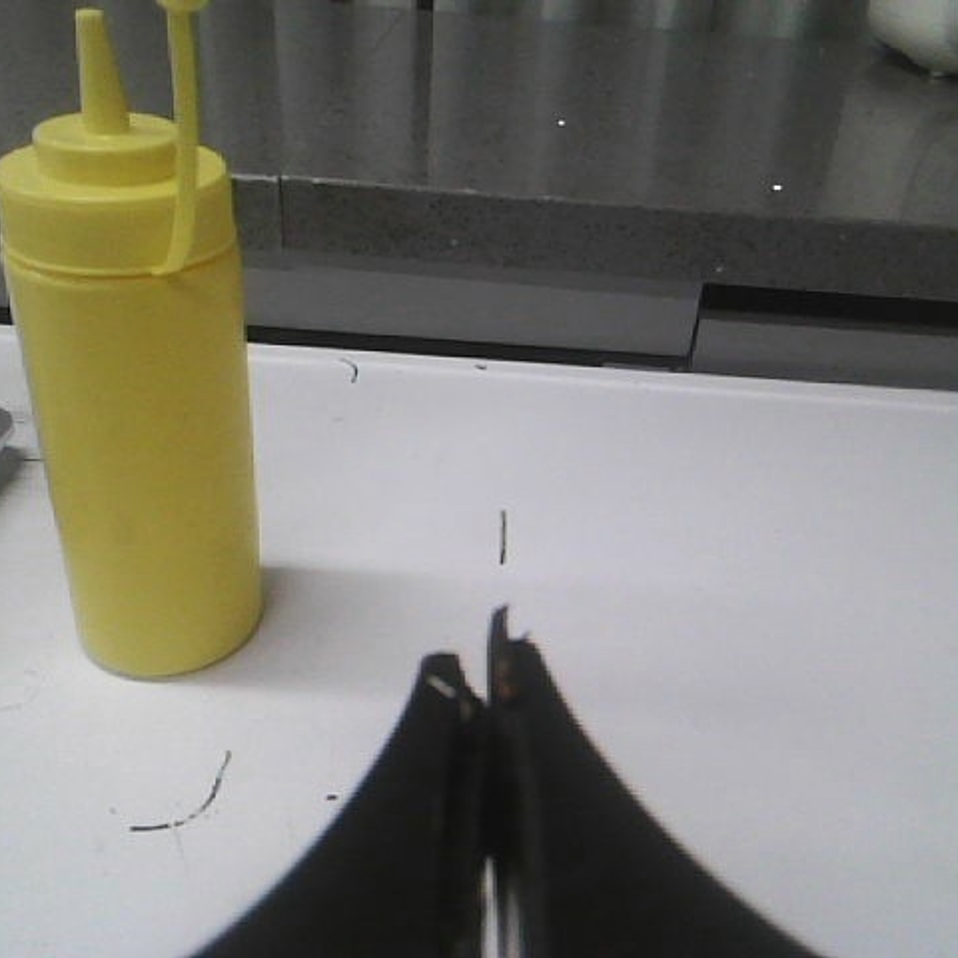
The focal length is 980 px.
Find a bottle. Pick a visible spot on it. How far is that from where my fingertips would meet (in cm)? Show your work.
Where the fingertips would meet: pixel (490, 725), depth ≈ 11.7 cm
Bottle: pixel (114, 208), depth ≈ 23.8 cm
Forward = object depth - fingertip depth = 23.8 - 11.7 = 12.1 cm
Right of the fingertips ≈ -8.7 cm
Down from the fingertips ≈ -9.2 cm
Total distance = √(forward² + right² + down²) = √(12.1² + (-8.7)² + (-9.2)²) = 17.5 cm
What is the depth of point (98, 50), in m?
0.242
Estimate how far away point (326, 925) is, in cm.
6.4
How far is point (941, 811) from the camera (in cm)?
30.4
